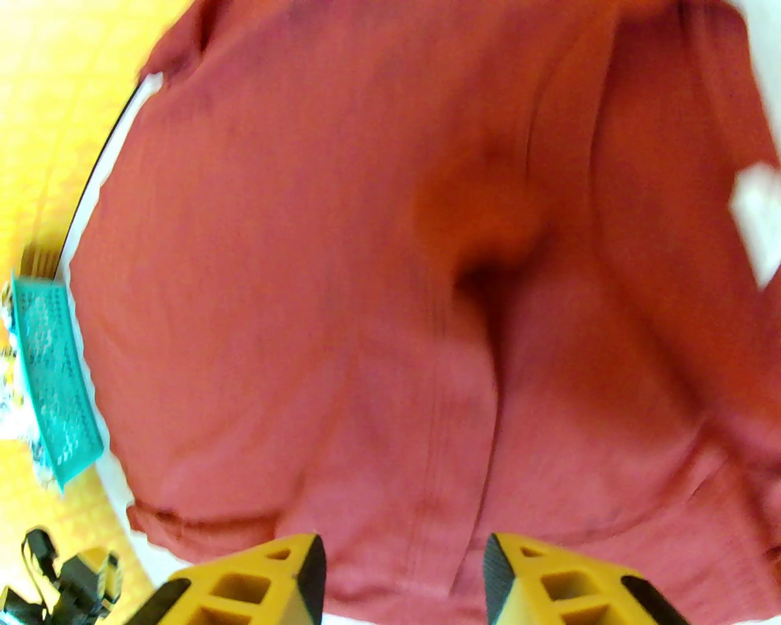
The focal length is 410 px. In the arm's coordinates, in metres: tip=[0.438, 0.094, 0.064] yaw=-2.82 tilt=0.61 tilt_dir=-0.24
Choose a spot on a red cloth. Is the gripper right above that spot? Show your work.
Red cloth: pixel (367, 304)
Spot straight below the gripper: (486, 444)
Gap right in the image ≈ -0.049 m
Gap up in the image ≈ 0.048 m
Image right, in the arm's axes = (cos(yaw), sin(yaw)) = (cos(-2.82), sin(-2.82)) = (-0.949, -0.316)
Image up, in the arm's axes = (-sin(yaw), cos(yaw)) = (0.316, -0.949)
Move = gap right × image right + gap up × image up = -0.049 × (-0.949, -0.316) + 0.048 × (0.316, -0.949) = (0.062, -0.030) m
Target = tip + move = (0.438, 0.094) + (0.062, -0.030) = (0.500, 0.064) m
Length of the move = √(0.062² + (-0.030)²) = 0.069 m
Lined up (within 0.02 m)? 0.069 ≥ 0.02, so no
